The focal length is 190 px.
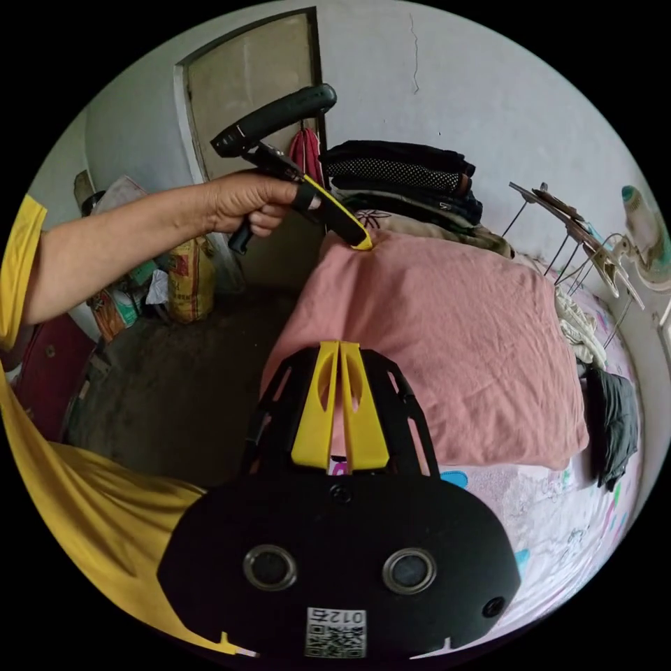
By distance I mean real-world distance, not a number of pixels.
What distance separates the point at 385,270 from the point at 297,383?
177 mm

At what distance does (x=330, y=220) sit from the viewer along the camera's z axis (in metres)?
0.200

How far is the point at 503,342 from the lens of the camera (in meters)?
0.181

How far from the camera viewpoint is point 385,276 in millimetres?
207

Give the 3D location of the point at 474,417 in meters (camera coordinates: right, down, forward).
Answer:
(0.131, 0.071, 0.148)

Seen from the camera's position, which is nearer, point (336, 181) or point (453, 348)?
point (453, 348)

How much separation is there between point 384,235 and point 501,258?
24.0 centimetres

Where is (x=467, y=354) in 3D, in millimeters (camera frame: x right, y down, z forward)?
(137, 12, 175)

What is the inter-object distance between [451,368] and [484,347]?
5.9 cm

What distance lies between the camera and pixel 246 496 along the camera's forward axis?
1.61 inches

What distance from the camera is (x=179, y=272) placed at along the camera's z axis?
917 mm

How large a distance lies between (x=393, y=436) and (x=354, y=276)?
0.185m

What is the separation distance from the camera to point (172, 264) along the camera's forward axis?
867 millimetres

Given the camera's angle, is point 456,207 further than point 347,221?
Yes

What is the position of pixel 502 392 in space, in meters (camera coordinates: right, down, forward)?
(0.177, 0.053, 0.157)

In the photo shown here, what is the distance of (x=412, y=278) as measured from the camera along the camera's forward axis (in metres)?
0.208

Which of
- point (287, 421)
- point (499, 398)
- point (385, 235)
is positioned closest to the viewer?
point (287, 421)

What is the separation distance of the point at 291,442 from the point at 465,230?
0.766 meters

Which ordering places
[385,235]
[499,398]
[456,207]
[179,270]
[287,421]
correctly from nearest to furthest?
[287,421], [499,398], [385,235], [456,207], [179,270]

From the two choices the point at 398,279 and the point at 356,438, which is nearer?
the point at 356,438

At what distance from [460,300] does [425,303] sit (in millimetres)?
55

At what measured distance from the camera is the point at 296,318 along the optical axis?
188 mm

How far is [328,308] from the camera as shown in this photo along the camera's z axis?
0.632 ft
